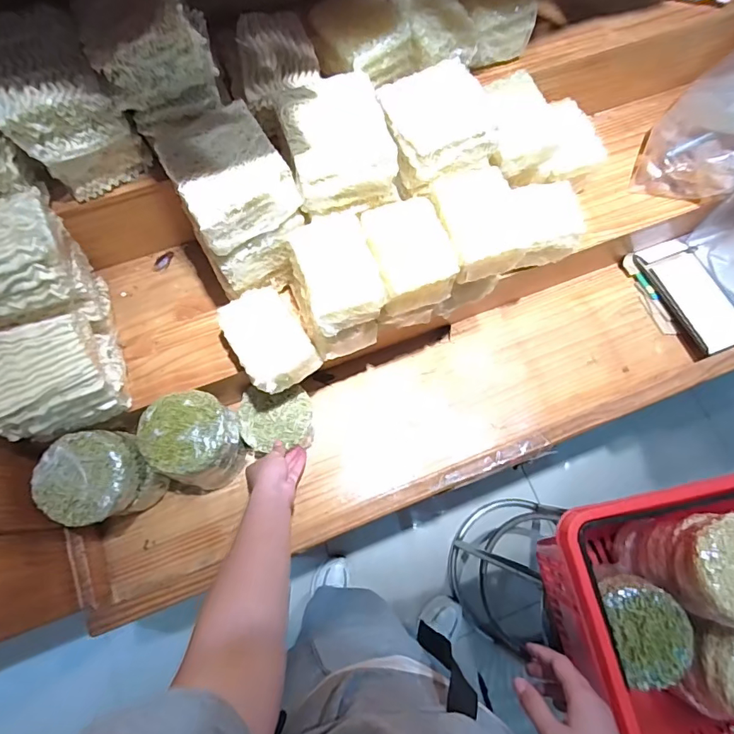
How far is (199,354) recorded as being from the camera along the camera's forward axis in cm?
65.1

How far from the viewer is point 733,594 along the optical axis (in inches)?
19.07

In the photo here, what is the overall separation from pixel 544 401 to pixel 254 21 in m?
0.69

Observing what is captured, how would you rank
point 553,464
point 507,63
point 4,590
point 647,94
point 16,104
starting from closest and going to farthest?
point 16,104 < point 4,590 < point 507,63 < point 647,94 < point 553,464

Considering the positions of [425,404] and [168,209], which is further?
[425,404]

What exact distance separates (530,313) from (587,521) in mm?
445

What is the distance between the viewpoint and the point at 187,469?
1.887ft

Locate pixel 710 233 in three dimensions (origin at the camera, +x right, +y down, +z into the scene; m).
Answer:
(0.615, -0.239, 0.815)

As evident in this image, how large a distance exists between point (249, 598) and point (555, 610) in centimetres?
48.9

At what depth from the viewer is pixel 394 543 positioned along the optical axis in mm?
1293

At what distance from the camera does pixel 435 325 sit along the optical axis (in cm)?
80.9

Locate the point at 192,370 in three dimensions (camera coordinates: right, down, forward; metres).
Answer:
(-0.249, 0.005, 0.649)

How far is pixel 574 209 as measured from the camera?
2.093 feet

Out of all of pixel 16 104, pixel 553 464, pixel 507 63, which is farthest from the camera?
pixel 553 464

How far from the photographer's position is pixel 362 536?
1285 mm

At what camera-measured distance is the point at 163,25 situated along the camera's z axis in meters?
0.44

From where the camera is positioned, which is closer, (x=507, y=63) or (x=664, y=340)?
(x=507, y=63)

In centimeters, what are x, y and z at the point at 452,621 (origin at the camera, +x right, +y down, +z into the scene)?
(22.3, 66.4, 118.7)

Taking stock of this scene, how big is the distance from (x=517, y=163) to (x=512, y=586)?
1158 mm

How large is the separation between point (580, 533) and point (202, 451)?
0.45 meters

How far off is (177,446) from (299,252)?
28.9 centimetres

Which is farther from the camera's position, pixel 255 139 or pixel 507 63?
pixel 507 63

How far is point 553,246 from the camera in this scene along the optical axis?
646mm
